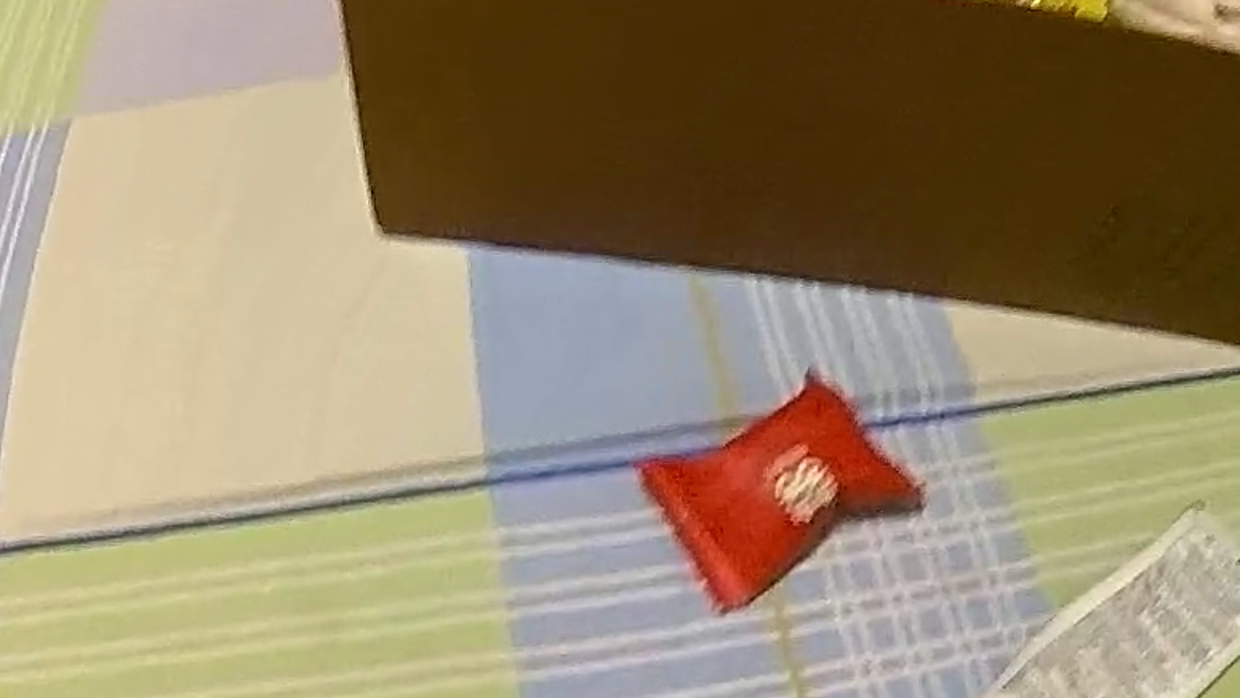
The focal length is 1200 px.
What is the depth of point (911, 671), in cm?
30.8
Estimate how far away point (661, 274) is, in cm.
36.3
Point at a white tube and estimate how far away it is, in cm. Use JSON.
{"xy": [1154, 634], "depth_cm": 30.7}
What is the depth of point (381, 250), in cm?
35.8
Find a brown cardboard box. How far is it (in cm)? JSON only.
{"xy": [559, 85], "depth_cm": 30.1}
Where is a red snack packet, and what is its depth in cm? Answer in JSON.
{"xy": [754, 505], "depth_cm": 31.2}
